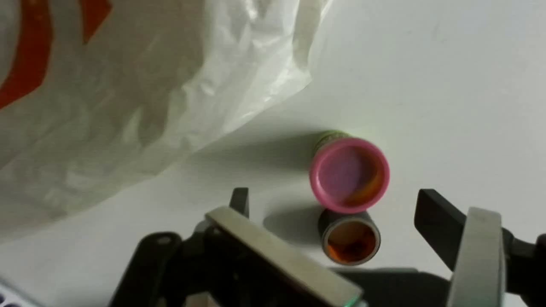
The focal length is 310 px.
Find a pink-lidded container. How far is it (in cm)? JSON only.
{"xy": [349, 173], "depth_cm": 20.3}
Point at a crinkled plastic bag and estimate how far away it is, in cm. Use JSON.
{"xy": [137, 77], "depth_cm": 16.2}
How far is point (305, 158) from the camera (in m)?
0.249
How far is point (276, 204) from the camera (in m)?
0.263
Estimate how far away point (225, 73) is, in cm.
16.0
